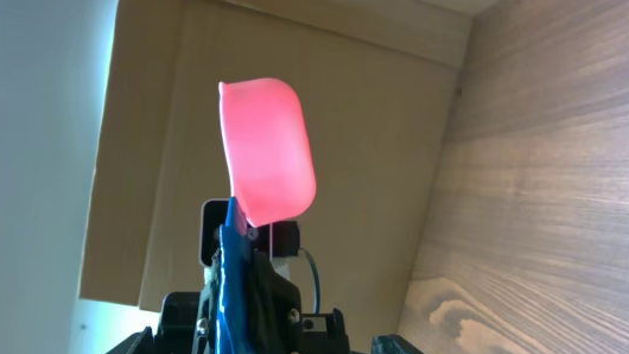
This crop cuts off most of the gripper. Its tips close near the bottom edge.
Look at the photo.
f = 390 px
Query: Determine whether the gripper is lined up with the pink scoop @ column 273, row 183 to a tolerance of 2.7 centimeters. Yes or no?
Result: yes
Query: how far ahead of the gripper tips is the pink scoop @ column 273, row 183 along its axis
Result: about 0.081 meters
